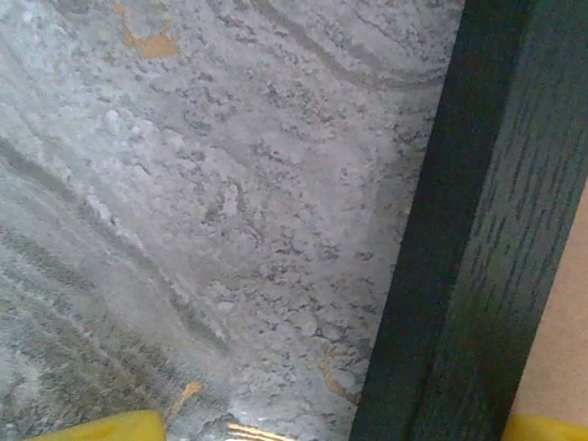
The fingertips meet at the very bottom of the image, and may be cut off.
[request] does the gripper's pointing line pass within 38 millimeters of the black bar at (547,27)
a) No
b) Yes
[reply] a
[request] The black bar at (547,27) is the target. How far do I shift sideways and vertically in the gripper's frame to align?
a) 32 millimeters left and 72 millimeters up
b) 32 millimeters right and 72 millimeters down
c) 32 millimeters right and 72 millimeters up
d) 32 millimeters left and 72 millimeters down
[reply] c
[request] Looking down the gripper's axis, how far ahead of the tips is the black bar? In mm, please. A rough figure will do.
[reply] 12 millimeters
